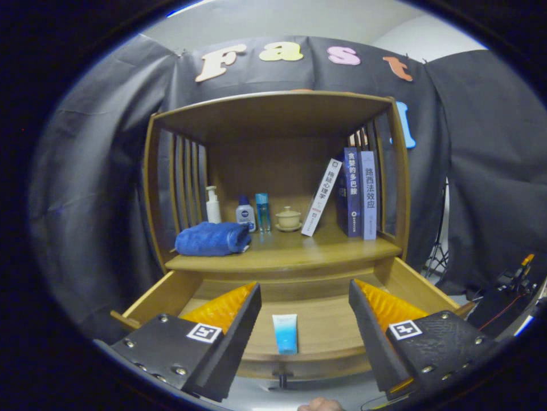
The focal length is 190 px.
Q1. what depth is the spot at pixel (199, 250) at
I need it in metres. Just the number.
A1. 0.393

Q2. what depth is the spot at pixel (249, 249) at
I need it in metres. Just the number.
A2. 0.450

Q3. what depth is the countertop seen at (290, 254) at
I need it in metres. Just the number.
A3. 0.394

